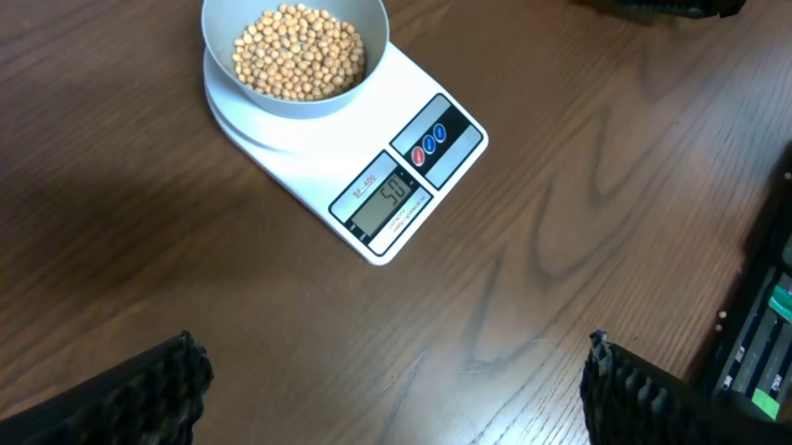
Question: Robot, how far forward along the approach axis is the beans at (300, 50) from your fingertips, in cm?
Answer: ~25.0 centimetres.

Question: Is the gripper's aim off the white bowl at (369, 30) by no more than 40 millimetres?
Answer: Nope.

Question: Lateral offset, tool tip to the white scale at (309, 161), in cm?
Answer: Left: 6.7 centimetres.

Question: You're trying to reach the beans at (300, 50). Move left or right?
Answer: Left.

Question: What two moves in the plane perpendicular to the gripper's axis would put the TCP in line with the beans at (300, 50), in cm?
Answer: Left: 7.3 centimetres and up: 5.7 centimetres.

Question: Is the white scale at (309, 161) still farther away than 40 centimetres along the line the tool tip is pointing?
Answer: Nope.

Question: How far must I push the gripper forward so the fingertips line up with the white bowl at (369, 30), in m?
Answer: ~0.257 metres.

